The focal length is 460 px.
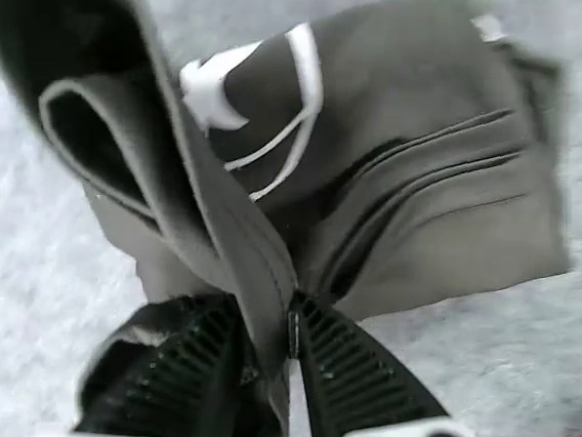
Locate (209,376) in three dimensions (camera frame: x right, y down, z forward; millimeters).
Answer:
(-17, 32, 95)

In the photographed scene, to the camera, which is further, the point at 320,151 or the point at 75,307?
the point at 75,307

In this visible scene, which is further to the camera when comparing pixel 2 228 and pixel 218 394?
pixel 2 228

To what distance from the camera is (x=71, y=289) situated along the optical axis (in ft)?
0.78

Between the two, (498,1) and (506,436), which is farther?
(506,436)

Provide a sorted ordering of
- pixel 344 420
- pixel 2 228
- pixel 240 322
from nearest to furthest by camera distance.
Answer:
pixel 344 420 < pixel 240 322 < pixel 2 228

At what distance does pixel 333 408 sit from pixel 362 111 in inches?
5.38

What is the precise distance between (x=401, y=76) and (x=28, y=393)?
0.25 metres

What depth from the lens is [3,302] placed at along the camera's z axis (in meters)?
0.24

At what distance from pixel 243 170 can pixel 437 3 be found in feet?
0.35

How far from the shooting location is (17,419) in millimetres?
254

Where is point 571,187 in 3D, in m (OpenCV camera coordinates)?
(0.139, -0.015, 0.232)

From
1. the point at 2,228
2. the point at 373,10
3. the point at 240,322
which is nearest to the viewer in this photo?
the point at 240,322

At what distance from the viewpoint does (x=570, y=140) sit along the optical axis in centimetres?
22.7

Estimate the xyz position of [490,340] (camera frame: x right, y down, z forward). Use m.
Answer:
(0.107, 0.065, 0.251)

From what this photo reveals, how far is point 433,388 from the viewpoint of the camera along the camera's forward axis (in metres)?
0.26

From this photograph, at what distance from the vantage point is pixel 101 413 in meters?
0.08

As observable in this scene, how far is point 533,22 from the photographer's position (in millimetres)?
213

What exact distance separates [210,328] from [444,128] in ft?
0.45

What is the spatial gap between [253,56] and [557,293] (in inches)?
7.71

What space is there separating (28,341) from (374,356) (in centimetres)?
21.5

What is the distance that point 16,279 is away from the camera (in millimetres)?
235

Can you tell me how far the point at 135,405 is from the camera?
8.5cm
